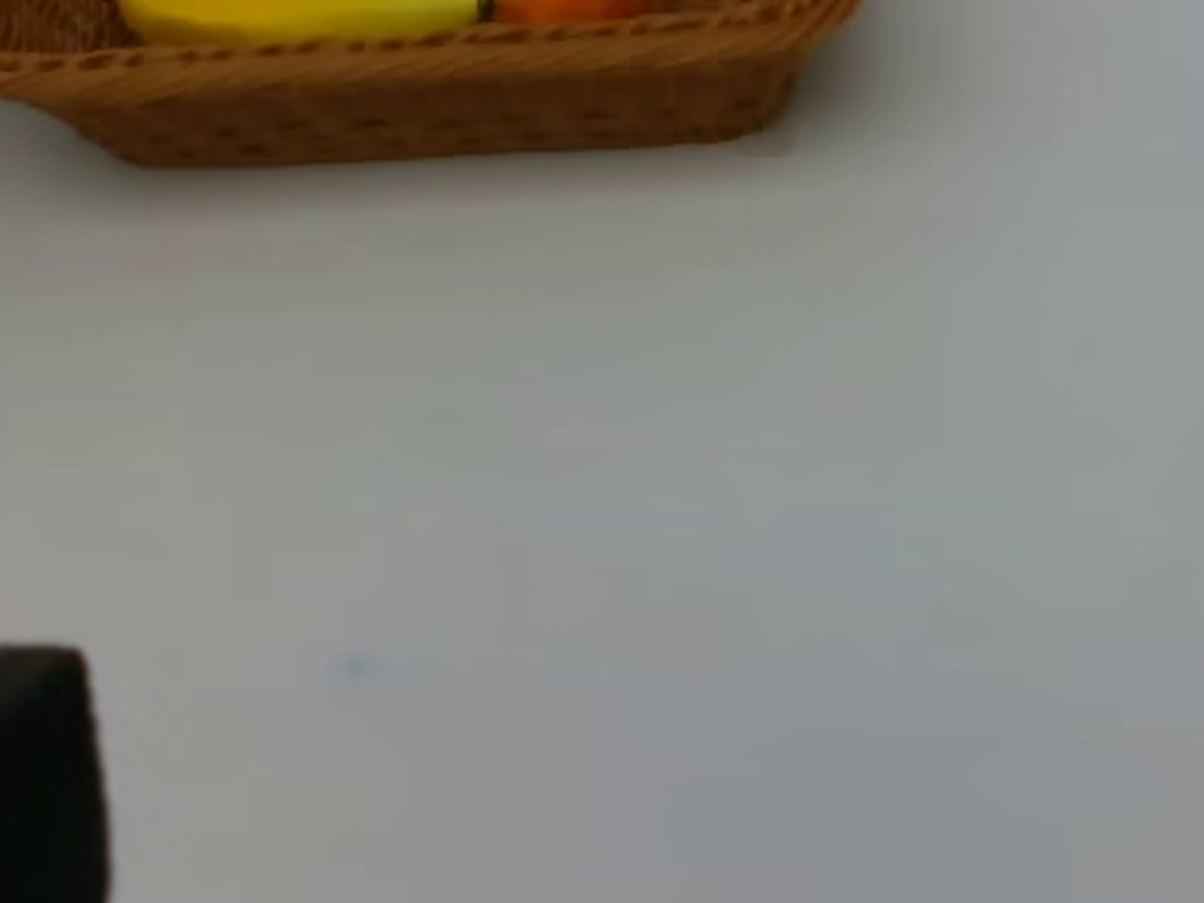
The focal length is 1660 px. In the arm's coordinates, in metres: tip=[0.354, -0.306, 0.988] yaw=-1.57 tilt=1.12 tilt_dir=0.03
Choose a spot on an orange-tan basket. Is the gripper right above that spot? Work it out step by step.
Orange-tan basket: at (445, 98)
Spot straight below the gripper: below the picture
Offset right in the picture ≈ -0.104 m
Offset up in the picture ≈ 0.344 m
Picture right, in the arm's axes = (cos(yaw), sin(yaw)) = (cos(-1.57), sin(-1.57)) = (0.001, -1.000)
Picture up, in the arm's axes = (-sin(yaw), cos(yaw)) = (1.000, 0.001)
Move = offset right · picture right + offset up · picture up = -0.104 · (0.001, -1.000) + 0.344 · (1.000, 0.001) = (0.344, 0.104) m
Goal = tip + move = (0.354, -0.306) + (0.344, 0.104) = (0.698, -0.202) m
Length of the move = √(0.344² + 0.104²) = 0.359 m
Lined up (within 0.02 m)? 0.359 ≥ 0.02, so no
